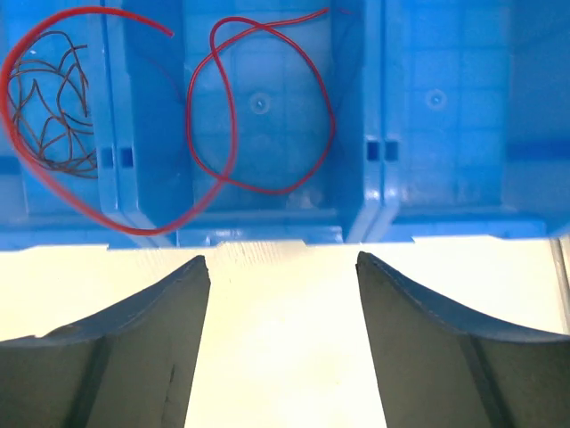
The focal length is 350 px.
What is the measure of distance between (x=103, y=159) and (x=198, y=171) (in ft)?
0.37

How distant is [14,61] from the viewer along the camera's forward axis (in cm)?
28.6

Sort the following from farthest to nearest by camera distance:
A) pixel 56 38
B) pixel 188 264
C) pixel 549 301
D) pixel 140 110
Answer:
1. pixel 549 301
2. pixel 56 38
3. pixel 140 110
4. pixel 188 264

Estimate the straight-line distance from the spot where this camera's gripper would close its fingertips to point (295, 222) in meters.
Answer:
0.12

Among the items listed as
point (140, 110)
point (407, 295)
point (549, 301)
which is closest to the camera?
point (407, 295)

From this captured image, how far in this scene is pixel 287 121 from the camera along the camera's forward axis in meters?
0.30

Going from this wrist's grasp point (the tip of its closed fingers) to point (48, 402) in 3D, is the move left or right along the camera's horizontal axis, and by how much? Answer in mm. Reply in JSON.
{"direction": "left", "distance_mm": 36}

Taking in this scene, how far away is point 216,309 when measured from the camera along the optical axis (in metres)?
0.33

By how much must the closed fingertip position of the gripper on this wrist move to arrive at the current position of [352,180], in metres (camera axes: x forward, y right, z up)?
(0.080, 0.045, 0.043)

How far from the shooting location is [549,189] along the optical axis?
253 millimetres

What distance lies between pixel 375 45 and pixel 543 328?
31.2 centimetres

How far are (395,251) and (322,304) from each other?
84 mm

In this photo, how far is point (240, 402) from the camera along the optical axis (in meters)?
0.34

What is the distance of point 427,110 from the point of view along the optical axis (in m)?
0.30

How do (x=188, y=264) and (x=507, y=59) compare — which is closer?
(x=188, y=264)

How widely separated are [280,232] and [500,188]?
8.01 inches

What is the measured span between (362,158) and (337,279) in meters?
0.15

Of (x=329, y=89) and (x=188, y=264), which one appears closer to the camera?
(x=188, y=264)

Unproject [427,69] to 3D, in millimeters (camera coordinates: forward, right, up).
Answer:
(294, 121, 127)

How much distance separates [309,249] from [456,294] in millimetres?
145

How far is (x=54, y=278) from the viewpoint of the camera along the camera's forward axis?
1.063 ft

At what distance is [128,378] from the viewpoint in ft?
0.24

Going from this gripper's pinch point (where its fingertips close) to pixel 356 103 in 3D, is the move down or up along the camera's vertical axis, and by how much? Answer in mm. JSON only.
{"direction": "up", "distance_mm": 87}

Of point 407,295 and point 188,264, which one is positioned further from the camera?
point 188,264

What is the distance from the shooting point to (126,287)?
0.33m

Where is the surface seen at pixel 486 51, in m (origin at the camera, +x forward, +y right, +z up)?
(0.292, 0.170, 0.142)

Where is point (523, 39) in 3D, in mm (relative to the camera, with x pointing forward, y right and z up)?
(277, 191, 144)
